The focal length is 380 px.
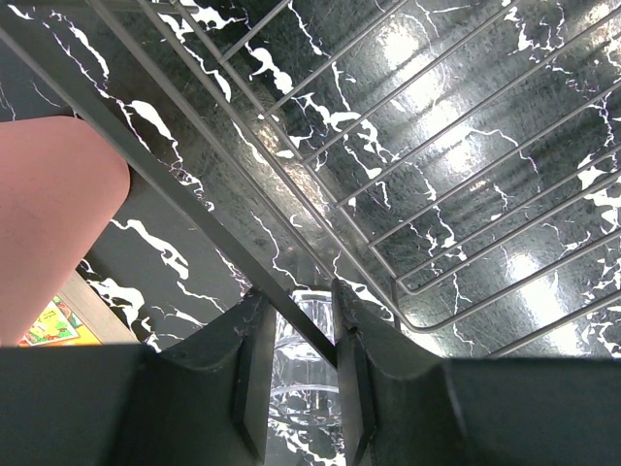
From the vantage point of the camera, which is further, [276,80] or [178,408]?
[276,80]

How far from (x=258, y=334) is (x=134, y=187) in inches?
6.81

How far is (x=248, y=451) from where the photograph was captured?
0.079 meters

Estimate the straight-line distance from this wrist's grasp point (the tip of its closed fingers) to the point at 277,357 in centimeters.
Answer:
7.2

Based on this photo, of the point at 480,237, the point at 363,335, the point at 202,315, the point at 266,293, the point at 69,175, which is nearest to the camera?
the point at 363,335

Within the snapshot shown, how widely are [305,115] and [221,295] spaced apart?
0.445 ft

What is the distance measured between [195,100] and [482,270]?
0.680 ft

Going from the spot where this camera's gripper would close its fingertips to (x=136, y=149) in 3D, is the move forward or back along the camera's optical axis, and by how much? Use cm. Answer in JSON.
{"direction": "back", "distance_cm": 5.2}

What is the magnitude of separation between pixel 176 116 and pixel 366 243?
0.442 ft

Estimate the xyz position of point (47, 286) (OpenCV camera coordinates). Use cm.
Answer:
(-10.0, 1.9, 14.1)

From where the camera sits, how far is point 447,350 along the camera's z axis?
28.8 centimetres

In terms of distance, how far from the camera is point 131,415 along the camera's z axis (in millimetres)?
33

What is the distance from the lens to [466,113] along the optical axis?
8.03 inches

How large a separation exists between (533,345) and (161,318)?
0.912ft

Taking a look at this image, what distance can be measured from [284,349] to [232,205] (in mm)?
90

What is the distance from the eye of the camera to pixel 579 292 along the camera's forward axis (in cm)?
26.1

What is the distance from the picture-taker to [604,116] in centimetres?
20.4

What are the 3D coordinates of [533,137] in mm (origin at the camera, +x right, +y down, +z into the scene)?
(123, -55, 208)

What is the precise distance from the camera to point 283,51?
0.624ft

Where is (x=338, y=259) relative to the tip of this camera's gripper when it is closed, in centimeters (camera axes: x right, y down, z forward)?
(1.9, -0.4, 10.0)

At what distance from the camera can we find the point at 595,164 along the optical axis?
21.7cm

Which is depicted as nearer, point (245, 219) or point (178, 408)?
point (178, 408)

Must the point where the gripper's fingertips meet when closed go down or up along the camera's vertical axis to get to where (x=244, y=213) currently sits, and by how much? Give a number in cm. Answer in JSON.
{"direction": "up", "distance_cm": 3.4}

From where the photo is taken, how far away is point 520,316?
271mm

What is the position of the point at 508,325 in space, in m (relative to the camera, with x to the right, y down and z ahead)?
(0.144, 0.065, 0.275)

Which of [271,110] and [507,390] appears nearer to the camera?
[507,390]

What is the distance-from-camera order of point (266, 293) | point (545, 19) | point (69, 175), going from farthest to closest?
point (545, 19), point (69, 175), point (266, 293)
